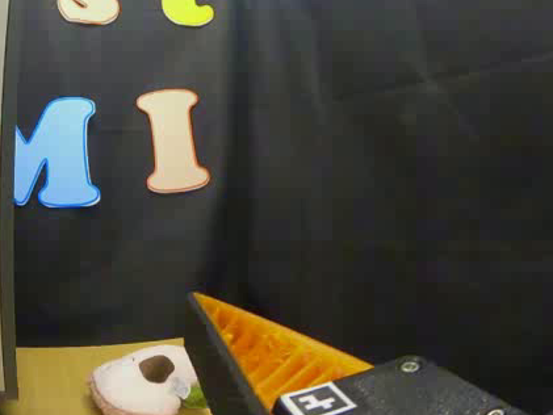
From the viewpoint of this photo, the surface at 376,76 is 789mm away.
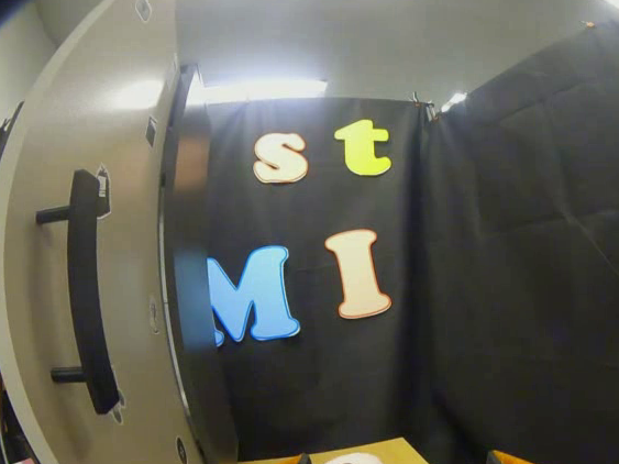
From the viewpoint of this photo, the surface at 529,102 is 808mm away.
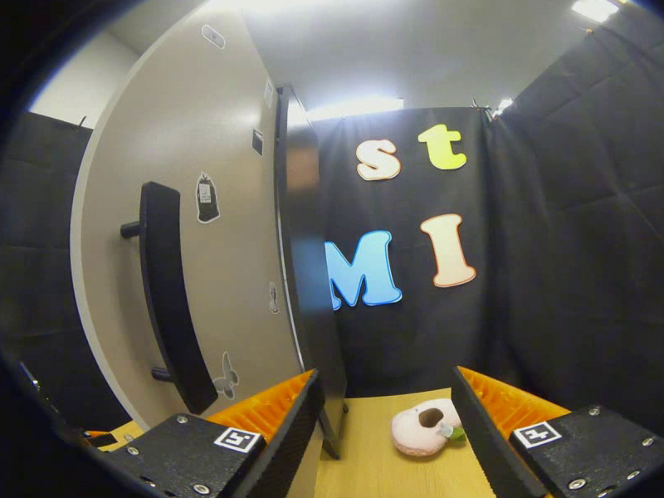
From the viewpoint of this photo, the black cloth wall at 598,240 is 439mm away.
